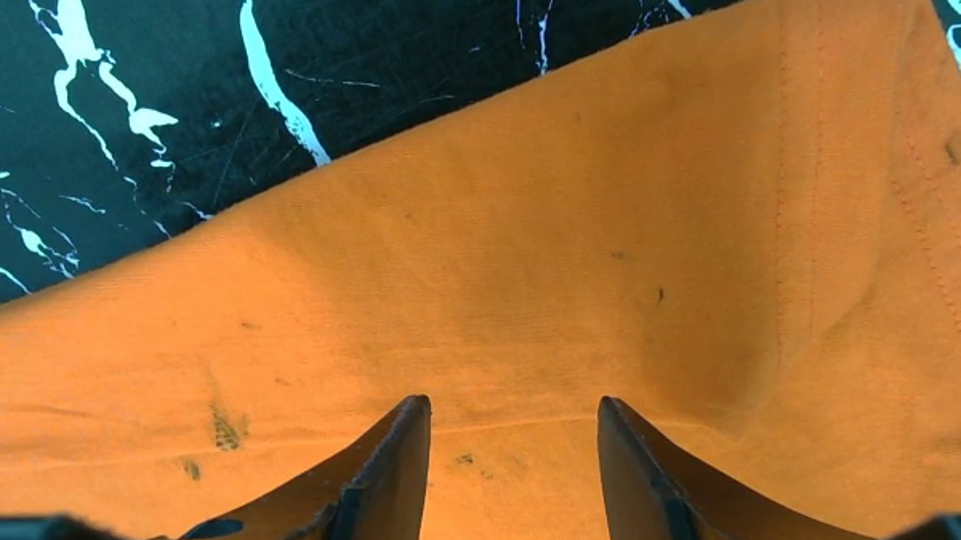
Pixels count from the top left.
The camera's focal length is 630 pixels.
What is the depth gap between the gripper fingertips and the orange cloth seen at [742, 223], along the approach direction only?
25 millimeters.
How much do the fingers need to go left or right to get in line with the orange cloth seen at [742, 223]?
Right by 51 millimeters.
